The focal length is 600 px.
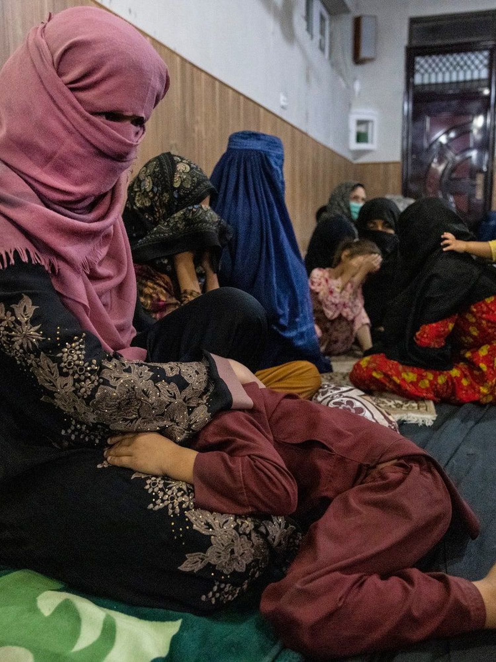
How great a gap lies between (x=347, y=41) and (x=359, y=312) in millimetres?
4180

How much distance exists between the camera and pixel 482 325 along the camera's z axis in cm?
200

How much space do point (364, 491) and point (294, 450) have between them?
0.15 meters

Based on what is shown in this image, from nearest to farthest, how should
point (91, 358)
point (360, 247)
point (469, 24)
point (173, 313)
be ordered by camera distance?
point (91, 358), point (173, 313), point (360, 247), point (469, 24)

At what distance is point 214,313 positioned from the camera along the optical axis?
129 centimetres

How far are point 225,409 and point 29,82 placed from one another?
63cm

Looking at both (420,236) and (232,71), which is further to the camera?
(232,71)

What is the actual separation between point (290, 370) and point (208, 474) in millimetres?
808

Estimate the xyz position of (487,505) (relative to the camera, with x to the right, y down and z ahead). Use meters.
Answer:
(0.50, 0.37, 1.26)

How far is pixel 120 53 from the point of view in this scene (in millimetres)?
1033

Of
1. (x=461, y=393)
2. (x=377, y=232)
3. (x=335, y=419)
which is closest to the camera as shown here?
(x=335, y=419)

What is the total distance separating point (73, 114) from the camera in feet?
3.28

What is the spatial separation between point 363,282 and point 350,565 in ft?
6.66

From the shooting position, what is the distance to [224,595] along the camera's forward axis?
0.94m

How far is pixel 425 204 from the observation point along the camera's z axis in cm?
226

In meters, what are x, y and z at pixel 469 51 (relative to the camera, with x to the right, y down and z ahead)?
(2.18, -2.76, 5.92)

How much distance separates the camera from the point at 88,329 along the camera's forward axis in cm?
100

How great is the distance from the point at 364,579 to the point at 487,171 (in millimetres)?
5986

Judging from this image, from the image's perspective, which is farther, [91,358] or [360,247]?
[360,247]

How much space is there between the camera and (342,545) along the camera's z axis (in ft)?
2.99

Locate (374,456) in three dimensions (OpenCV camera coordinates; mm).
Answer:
(217, 216, 1035)

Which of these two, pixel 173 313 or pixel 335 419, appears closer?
pixel 335 419

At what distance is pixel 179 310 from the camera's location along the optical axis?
51.6 inches
